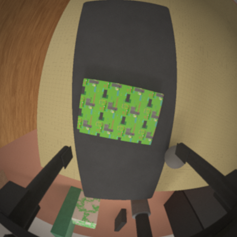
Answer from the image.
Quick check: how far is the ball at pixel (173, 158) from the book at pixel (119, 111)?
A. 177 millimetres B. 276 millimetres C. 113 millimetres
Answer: A.
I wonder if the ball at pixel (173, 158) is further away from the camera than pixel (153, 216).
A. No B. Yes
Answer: A.
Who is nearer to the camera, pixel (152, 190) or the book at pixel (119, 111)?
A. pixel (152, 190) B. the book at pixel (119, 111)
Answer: B.
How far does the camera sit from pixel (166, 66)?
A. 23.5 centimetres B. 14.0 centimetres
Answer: A.
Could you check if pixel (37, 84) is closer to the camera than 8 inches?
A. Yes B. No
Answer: B.
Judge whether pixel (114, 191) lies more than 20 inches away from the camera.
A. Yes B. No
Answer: B.
